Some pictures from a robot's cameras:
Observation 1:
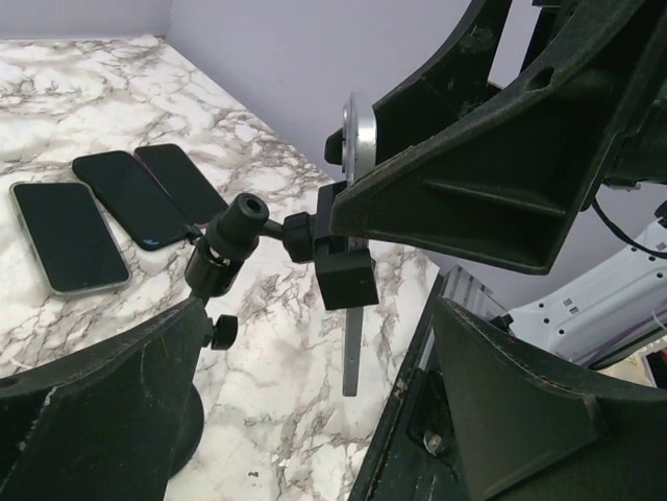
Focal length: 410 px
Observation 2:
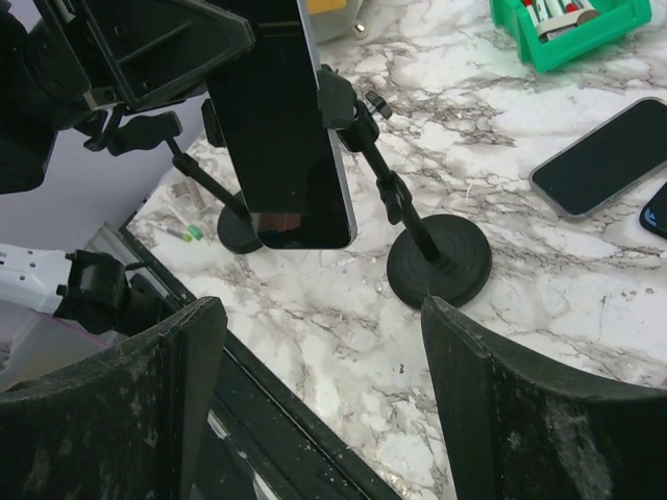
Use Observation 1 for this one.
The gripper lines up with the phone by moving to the left.
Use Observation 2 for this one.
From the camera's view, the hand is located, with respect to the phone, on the left.
